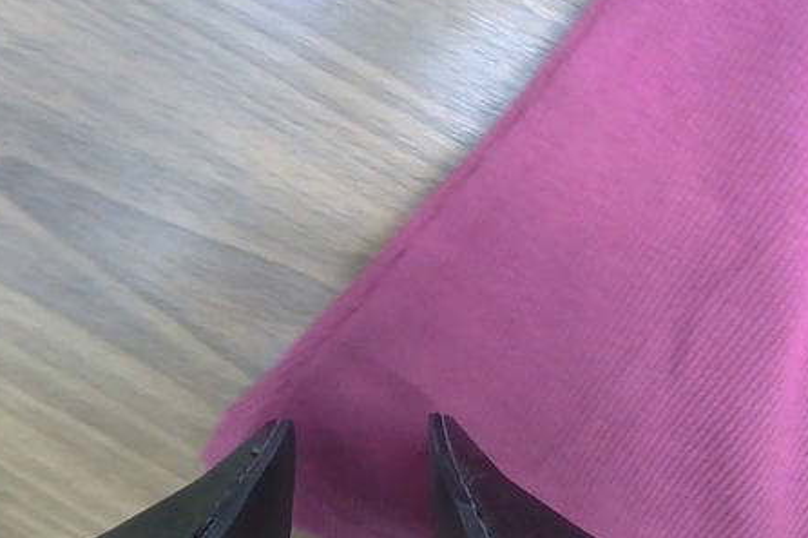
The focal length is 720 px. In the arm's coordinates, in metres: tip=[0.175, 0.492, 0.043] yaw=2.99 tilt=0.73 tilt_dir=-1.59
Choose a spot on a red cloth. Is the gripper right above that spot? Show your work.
Red cloth: pixel (676, 294)
Where the gripper would land: (367, 422)
Offset right in the picture ≈ 0.065 m
Offset up in the picture ≈ 0.028 m
Picture right, in the arm's axes = (cos(yaw), sin(yaw)) = (cos(2.99), sin(2.99)) = (-0.989, 0.151)
Picture up, in the arm's axes = (-sin(yaw), cos(yaw)) = (-0.151, -0.989)
Move = offset right × picture right + offset up × picture up = 0.065 × (-0.989, 0.151) + 0.028 × (-0.151, -0.989) = (-0.069, -0.018) m
Goal = tip + move = (0.175, 0.492) + (-0.069, -0.018) = (0.106, 0.474) m
Distance to move = √((-0.069)² + (-0.018)²) = 0.071 m
Lined up (within 0.02 m)? 0.071 ≥ 0.02, so no
